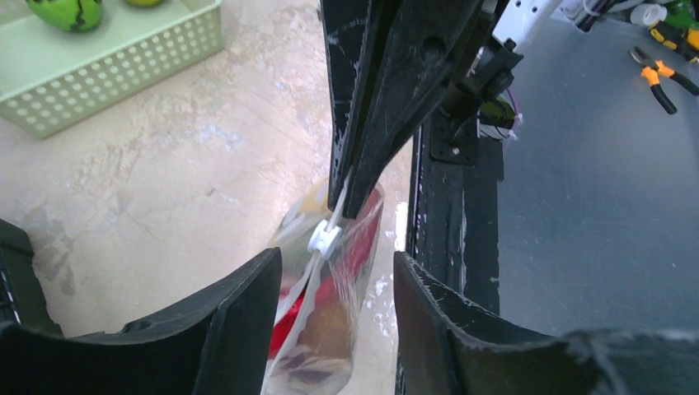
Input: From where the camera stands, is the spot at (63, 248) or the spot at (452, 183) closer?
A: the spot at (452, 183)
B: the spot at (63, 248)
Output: B
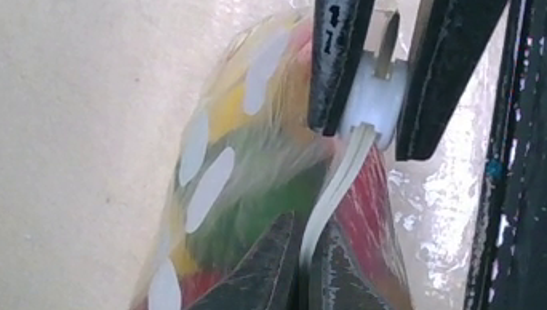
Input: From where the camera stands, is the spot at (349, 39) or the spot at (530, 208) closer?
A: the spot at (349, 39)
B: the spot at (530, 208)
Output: A
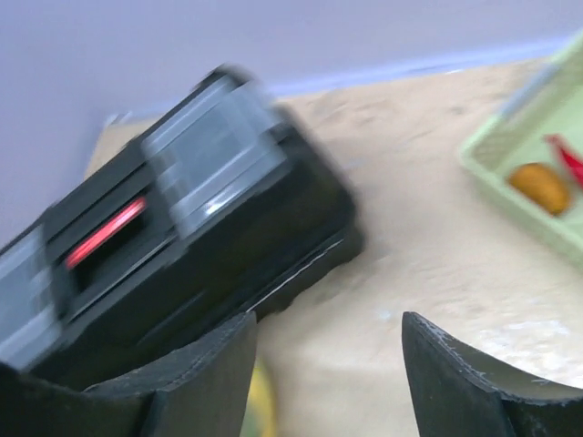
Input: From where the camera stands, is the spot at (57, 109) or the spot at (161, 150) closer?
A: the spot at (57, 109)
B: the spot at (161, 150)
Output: B
